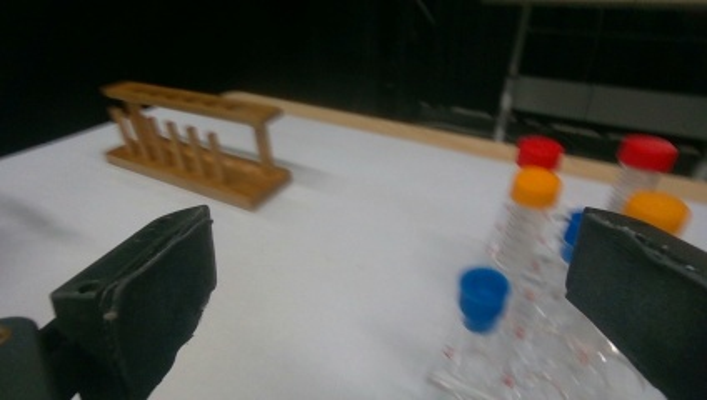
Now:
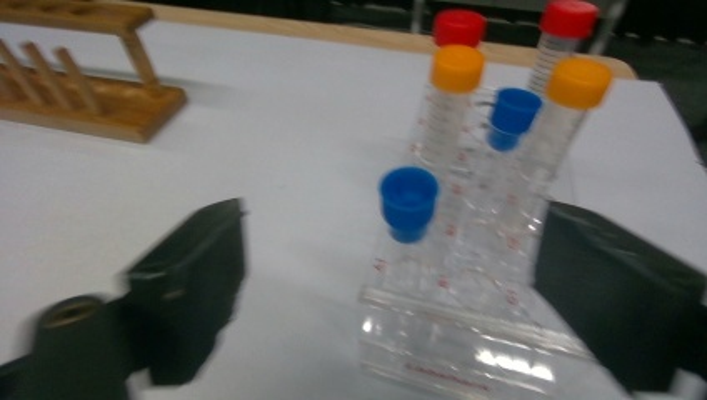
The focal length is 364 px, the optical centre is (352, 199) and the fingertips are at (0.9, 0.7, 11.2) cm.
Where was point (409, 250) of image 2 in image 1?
[478, 343]
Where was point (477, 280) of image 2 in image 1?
[544, 388]
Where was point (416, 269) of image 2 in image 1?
[483, 362]
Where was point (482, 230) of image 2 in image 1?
[552, 339]
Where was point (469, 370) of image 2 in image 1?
out of view
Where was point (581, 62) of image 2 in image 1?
[657, 196]
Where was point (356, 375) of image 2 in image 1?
out of view
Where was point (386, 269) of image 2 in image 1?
[454, 356]
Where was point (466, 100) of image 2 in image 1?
[543, 214]
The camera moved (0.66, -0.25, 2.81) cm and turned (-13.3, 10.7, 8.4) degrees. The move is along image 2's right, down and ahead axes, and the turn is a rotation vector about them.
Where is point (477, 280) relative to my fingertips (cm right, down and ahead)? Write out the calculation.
Same point in image 1: (544, 388)
Lens distortion: small
Corrected for the turn = (544, 388) rotated by (13.3, -10.7, -8.4) degrees = (469, 261)
Shift in y = 261 - 280 = -19 px
Pixels from centre = 261 - 199 = 62 px
Depth = (focal length * move down - pixels from centre * move ahead) / shift = (364 * (-0.25) - 62 * 2.81) / (-19) = (-91 - 174.22) / (-19) = -265.22 / (-19) = 14.0 cm
Right of the camera = (x - centre x) * depth / focal length = (477 - 352) * 14.0 / 364 = 4.8 cm
Down from the camera = (y - centre y) * depth / focal length = (280 - 199) * 14.0 / 364 = 3.1 cm
From the fingertips = (right, down, depth) - fingertips = (4.8, 3.1, 14.0) - (0.9, 0.7, 11.2) = (3.9, 2.4, 2.8) cm
Between the fingers? no
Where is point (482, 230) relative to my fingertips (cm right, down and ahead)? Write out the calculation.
Same point in image 1: (552, 339)
Lens distortion: small
Corrected for the turn = (552, 339) rotated by (13.3, -10.7, -8.4) degrees = (474, 220)
Shift in y = 220 - 230 = -10 px
Pixels from centre = 220 - 199 = 21 px
Depth = (focal length * move down - pixels from centre * move ahead) / shift = (364 * (-0.25) - 21 * 2.81) / (-10) = (-91 - 59.01) / (-10) = -150.01 / (-10) = 15.0 cm
Right of the camera = (x - centre x) * depth / focal length = (482 - 352) * 15.0 / 364 = 5.4 cm
Down from the camera = (y - centre y) * depth / focal length = (230 - 199) * 15.0 / 364 = 1.3 cm
From the fingertips = (right, down, depth) - fingertips = (5.4, 1.3, 15.0) - (0.9, 0.7, 11.2) = (4.5, 0.6, 3.8) cm
Between the fingers? no
